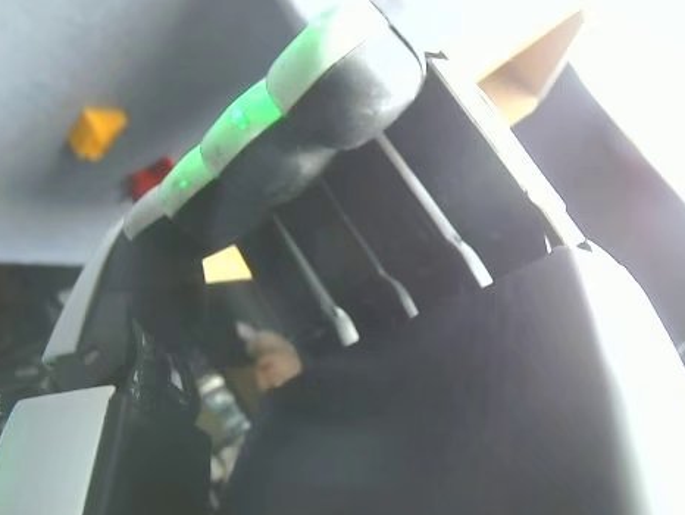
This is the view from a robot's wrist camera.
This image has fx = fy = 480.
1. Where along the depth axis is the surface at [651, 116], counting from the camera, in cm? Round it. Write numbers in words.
forty-nine centimetres
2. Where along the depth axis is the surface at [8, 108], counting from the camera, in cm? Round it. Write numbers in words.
thirty centimetres
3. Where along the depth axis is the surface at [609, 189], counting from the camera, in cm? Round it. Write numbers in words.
fifty-nine centimetres
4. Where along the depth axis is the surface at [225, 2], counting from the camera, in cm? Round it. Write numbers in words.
thirty-three centimetres
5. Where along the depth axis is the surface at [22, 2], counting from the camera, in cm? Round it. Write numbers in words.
twenty-five centimetres
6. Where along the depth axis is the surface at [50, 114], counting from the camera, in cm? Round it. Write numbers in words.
thirty-two centimetres
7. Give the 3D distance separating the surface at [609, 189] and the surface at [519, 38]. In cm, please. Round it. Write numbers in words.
thirty-nine centimetres
